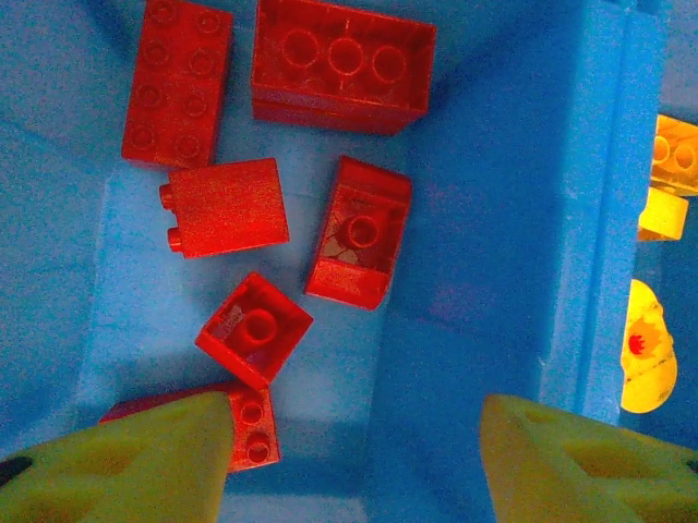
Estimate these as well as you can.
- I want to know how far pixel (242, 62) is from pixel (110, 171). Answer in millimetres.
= 71
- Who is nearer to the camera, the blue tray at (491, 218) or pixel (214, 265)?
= blue tray at (491, 218)
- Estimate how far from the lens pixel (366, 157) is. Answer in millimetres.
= 195
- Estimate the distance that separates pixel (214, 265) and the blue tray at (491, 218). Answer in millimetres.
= 117
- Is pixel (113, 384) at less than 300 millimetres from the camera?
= yep
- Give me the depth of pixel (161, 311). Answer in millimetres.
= 179
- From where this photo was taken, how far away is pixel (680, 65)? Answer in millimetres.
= 167
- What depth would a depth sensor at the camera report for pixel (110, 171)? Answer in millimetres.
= 171
